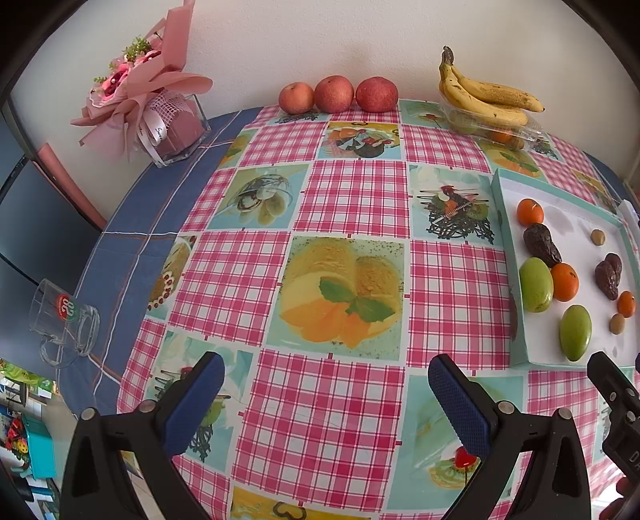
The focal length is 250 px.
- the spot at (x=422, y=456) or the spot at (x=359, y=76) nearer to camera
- Going with the spot at (x=422, y=456).
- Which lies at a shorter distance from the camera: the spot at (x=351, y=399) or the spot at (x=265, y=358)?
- It's the spot at (x=351, y=399).
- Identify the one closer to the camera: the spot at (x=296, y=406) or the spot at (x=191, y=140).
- The spot at (x=296, y=406) is closer.
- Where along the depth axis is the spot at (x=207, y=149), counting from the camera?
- About 38.5 cm.
